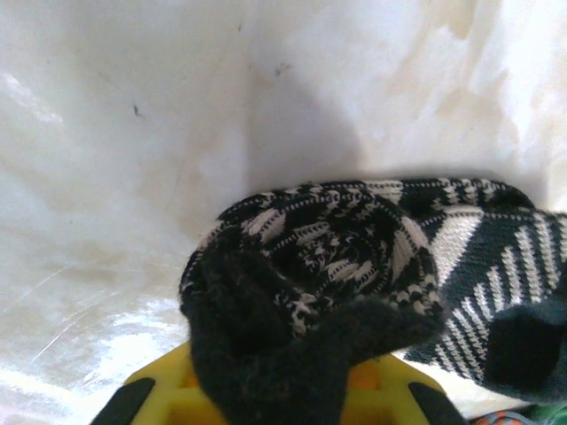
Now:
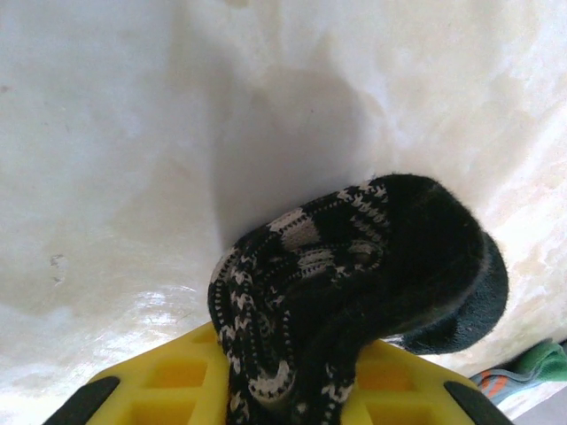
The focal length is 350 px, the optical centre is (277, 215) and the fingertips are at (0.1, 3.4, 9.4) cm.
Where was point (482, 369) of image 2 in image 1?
[498, 409]
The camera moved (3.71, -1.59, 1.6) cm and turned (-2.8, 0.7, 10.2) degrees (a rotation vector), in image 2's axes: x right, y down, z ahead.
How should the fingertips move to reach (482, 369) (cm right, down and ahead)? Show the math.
In image 1: (498, 409)
Lens distortion: small
Without the rotation = (498, 409) rotated by (2.8, -0.7, -10.2) degrees = (516, 346)
Shift in x = 516 − 482 = 34 px
Pixels from centre = 516 − 277 = 239 px
Depth = (focal length × move right − pixels from centre × move ahead) ÷ shift = (350 × 3.71 − 239 × 1.6) ÷ 34 = (1298.5 − 382.4) ÷ 34 = 916.1 ÷ 34 = 26.9 cm
Right of the camera ≈ 15.9 cm
Down from the camera ≈ 12.1 cm
From the fingertips = (right, down, depth) − fingertips = (15.9, 12.1, 26.9) − (0.1, 3.4, 9.4) = (15.8, 8.7, 17.5) cm
Between the fingers? no
